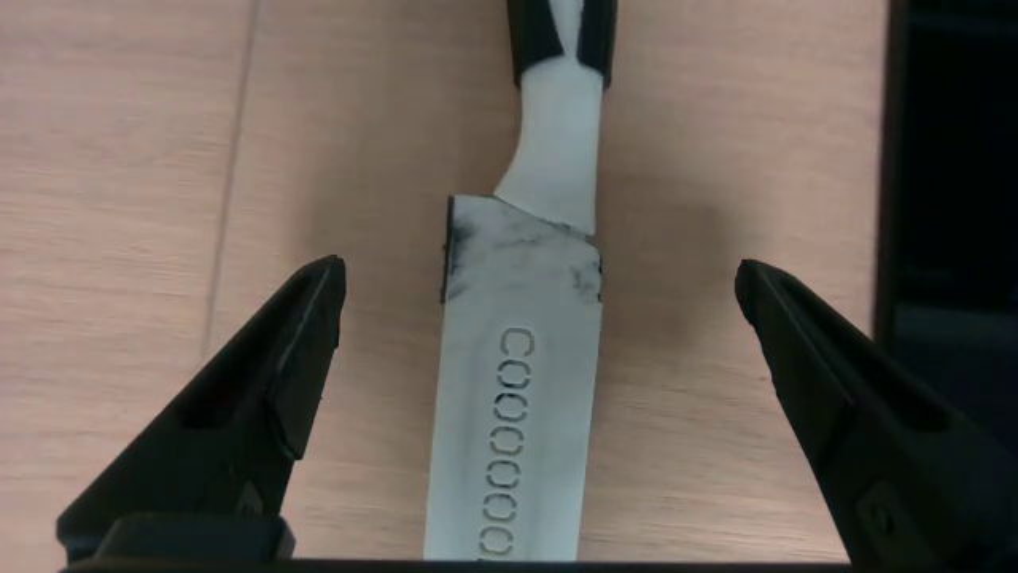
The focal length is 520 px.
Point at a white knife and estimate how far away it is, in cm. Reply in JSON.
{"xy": [520, 328], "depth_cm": 14.5}
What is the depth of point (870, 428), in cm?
8.0
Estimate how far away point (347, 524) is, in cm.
15.3
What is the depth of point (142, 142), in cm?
16.3
